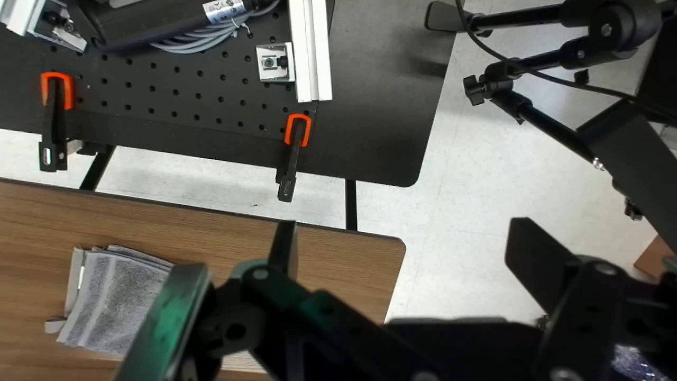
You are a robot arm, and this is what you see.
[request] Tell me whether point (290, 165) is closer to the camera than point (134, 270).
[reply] Yep.
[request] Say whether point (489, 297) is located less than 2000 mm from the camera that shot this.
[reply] Yep.
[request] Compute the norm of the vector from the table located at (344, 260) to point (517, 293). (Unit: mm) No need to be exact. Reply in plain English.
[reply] I'd say 1179 mm.
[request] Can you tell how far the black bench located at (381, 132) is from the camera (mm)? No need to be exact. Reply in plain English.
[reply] Roughly 527 mm.
